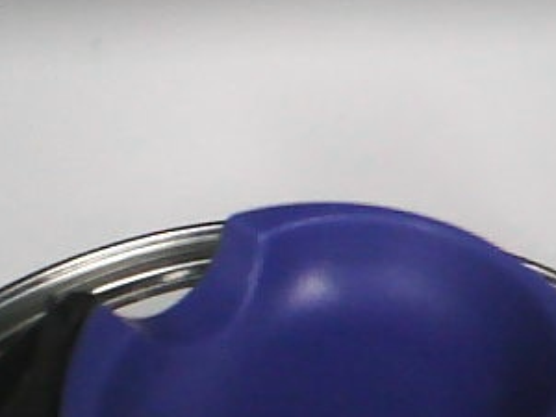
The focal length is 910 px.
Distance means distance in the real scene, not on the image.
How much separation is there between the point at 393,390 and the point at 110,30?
277 millimetres

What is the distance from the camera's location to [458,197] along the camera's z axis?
0.421 m

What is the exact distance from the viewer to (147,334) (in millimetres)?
106

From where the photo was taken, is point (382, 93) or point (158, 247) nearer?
point (158, 247)

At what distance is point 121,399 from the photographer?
100 millimetres

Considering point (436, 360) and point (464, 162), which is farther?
point (464, 162)

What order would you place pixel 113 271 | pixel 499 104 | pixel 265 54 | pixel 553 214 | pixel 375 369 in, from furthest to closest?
pixel 553 214, pixel 499 104, pixel 265 54, pixel 113 271, pixel 375 369

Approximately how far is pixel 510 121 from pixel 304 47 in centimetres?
10.3

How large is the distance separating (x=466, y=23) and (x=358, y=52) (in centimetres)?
4.8

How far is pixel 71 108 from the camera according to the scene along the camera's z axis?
0.372 metres

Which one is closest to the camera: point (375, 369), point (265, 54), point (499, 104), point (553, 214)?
point (375, 369)

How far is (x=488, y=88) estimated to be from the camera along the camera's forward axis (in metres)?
0.397

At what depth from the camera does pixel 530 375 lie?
10.4cm

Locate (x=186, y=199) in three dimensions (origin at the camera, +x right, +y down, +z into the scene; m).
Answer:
(-0.039, -0.004, 0.400)

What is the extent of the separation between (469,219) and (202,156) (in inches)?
5.12

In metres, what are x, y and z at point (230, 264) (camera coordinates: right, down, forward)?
(-0.006, 0.007, 0.114)

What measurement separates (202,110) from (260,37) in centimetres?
3.9

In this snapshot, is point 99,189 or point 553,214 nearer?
point 99,189

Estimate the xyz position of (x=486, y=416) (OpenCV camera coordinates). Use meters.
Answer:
(0.024, 0.023, 0.106)

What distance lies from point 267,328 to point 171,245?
6.7 cm

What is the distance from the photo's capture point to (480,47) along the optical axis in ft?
1.269

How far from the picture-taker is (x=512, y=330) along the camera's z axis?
0.108 m

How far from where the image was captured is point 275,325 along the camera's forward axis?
11.1 centimetres
